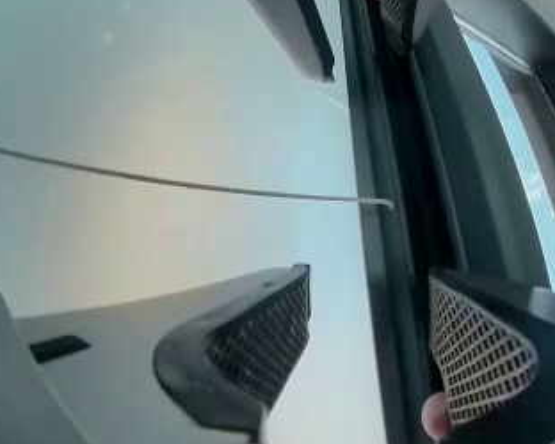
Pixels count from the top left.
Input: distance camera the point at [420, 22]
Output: 3.8 inches, roughly.
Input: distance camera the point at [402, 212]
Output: 4.4 inches, roughly.
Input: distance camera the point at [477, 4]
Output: 12.5 inches, roughly.
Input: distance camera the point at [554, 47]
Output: 14.4 inches, roughly.
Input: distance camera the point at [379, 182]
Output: 4.7 inches, roughly.
